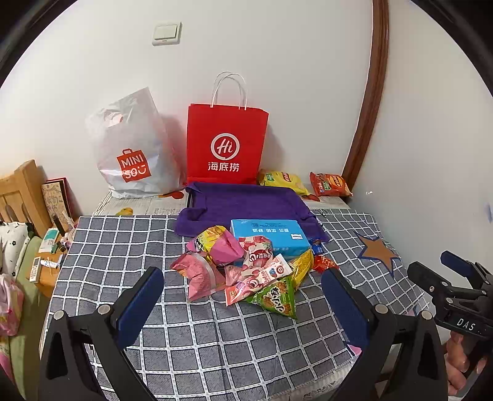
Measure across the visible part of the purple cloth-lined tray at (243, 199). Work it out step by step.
Real size ≈ 34.6 cm
Edges: (183, 209), (315, 216)
Size in pixels = √((315 − 183)² + (216 − 209)²) = 132 px
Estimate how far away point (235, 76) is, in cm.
48.7
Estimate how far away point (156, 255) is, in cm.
35.6
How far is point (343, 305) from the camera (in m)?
0.075
